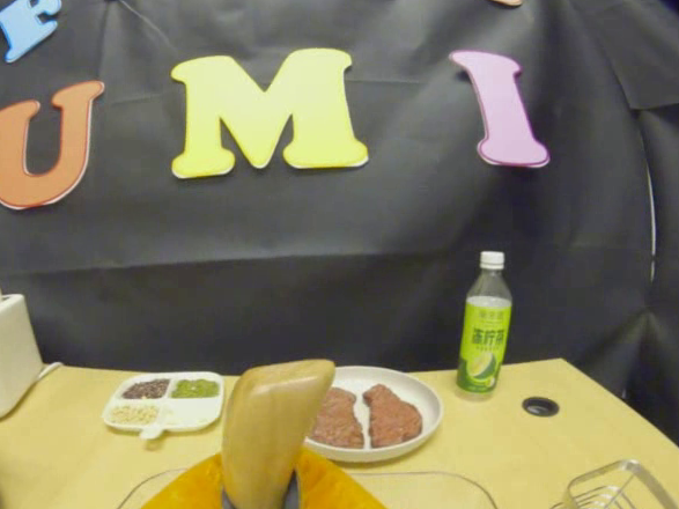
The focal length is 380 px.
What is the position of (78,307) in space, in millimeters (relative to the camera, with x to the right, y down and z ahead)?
(-498, 103, 584)

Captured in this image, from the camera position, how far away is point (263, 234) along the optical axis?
2.128 ft

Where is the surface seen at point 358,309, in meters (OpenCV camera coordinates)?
(0.035, 0.112, 0.676)

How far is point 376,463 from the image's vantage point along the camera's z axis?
330mm

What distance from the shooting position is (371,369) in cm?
51.4

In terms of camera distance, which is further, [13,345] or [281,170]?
[281,170]

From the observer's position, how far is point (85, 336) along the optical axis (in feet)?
1.93

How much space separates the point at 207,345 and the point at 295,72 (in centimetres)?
62.5

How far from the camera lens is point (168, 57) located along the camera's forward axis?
1.994ft

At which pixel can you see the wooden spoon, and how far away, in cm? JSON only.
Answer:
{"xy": [265, 436], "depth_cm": 9.0}

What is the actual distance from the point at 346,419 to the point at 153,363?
429 mm

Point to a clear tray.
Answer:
(437, 494)

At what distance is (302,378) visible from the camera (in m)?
0.10

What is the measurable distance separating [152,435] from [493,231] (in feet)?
2.26

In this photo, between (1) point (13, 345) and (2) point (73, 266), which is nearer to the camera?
(1) point (13, 345)

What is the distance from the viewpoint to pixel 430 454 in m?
0.34

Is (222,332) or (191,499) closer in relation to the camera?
(191,499)

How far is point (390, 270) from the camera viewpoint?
676 mm

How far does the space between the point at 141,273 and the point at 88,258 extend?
0.385 feet
